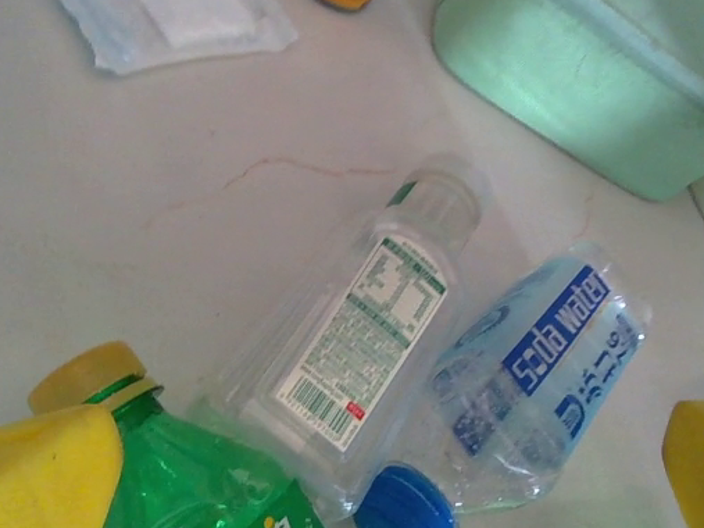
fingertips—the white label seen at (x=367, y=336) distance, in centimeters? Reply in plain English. The separation between the fingertips and the white label seen at (x=367, y=336) measures 8.0 cm.
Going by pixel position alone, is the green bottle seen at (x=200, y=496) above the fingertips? No.
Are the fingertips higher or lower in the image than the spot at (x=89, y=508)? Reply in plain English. In the image, the fingertips appear higher than the spot at (x=89, y=508).
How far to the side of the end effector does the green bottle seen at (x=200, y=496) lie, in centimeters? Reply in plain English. The off-center distance of the green bottle seen at (x=200, y=496) from the gripper centerline is 4.8 cm left.
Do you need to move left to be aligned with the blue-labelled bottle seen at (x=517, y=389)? no
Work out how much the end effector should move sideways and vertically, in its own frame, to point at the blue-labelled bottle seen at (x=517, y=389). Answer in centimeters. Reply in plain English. To line the gripper up with the blue-labelled bottle seen at (x=517, y=389) in its own frame, it should move 4.7 cm right and 6.5 cm down.
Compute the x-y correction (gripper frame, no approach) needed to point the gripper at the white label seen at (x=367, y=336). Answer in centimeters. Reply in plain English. The sideways and vertical offset from the gripper's axis to the white label seen at (x=367, y=336) is 0.7 cm left and 3.4 cm down.
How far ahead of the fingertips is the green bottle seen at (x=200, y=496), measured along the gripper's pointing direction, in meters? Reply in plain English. The axial distance from the jaws to the green bottle seen at (x=200, y=496) is 0.025 m.
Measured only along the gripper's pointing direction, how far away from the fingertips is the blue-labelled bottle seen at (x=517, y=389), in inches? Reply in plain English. In the pointing direction, the distance still to close between the jaws and the blue-labelled bottle seen at (x=517, y=389) is 3.2 in.
